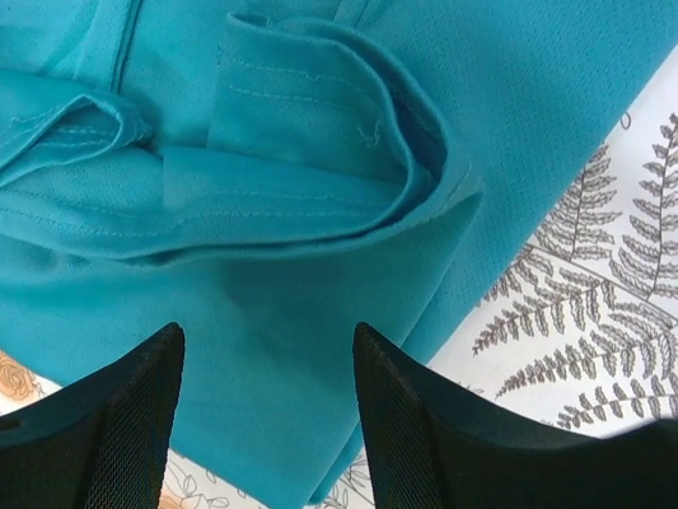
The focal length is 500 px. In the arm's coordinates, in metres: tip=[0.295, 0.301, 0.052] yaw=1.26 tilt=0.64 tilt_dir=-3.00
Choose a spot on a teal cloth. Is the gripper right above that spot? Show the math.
Teal cloth: pixel (266, 155)
Spot straight below the gripper: (284, 311)
Error right in the image ≈ -0.007 m
Error up in the image ≈ 0.050 m
Image right, in the arm's axes = (cos(yaw), sin(yaw)) = (cos(1.26), sin(1.26)) = (0.306, 0.952)
Image up, in the arm's axes = (-sin(yaw), cos(yaw)) = (-0.952, 0.306)
Move = error right · image right + error up · image up = -0.007 · (0.306, 0.952) + 0.050 · (-0.952, 0.306) = (-0.050, 0.009) m
Goal = tip + move = (0.295, 0.301) + (-0.050, 0.009) = (0.245, 0.310) m
Length of the move = √((-0.050)² + 0.009²) = 0.051 m
Lined up (within 0.02 m)? 0.051 ≥ 0.02, so no
